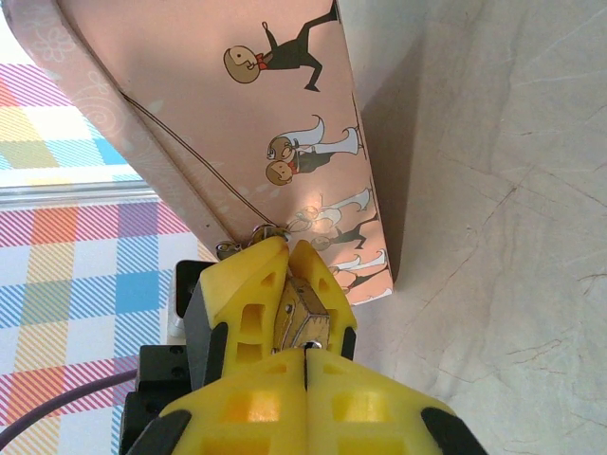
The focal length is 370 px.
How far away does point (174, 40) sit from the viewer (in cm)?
10.2

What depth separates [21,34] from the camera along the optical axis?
0.09 metres

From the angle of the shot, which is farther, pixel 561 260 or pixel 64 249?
pixel 64 249

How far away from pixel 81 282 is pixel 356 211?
2.592 feet

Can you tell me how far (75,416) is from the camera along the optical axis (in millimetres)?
675

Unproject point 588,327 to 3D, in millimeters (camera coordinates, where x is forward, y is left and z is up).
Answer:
(132, -103, -35)

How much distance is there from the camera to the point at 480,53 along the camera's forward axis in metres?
0.17

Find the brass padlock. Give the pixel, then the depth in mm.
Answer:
[308,320], 131 mm

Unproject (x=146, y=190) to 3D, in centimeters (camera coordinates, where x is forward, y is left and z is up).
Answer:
(87.5, 35.9, 9.1)

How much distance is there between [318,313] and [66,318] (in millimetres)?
791

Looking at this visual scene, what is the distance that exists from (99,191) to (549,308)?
0.91 metres

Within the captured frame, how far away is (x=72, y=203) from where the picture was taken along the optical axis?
0.85 metres

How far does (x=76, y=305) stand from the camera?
76.1 centimetres

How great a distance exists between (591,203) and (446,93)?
0.320ft

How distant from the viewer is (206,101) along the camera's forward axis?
0.12 m

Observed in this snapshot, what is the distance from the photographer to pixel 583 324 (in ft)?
0.44

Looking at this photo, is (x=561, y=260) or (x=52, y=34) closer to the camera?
(x=52, y=34)

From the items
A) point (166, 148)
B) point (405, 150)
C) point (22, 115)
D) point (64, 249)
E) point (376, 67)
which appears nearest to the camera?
point (166, 148)
